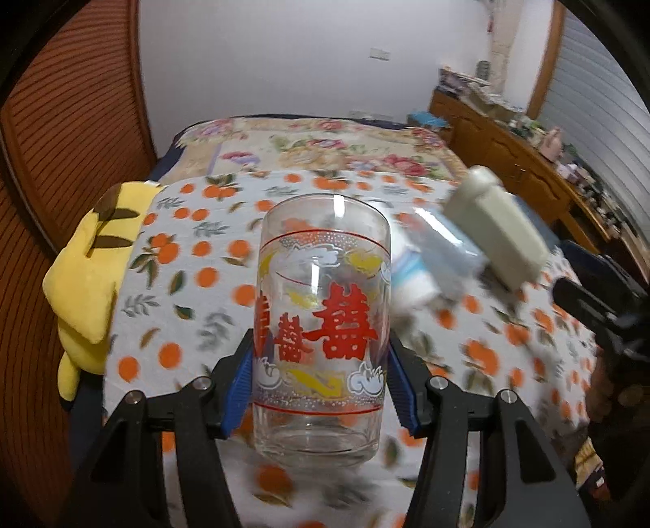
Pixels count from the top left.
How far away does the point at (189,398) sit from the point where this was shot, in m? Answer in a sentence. The point at (189,398) sits 0.063 m from the camera.
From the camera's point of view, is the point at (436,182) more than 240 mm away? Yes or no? yes
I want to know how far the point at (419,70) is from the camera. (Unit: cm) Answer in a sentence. From where the picture was taken, the point at (419,70) is about 154.7 cm away.
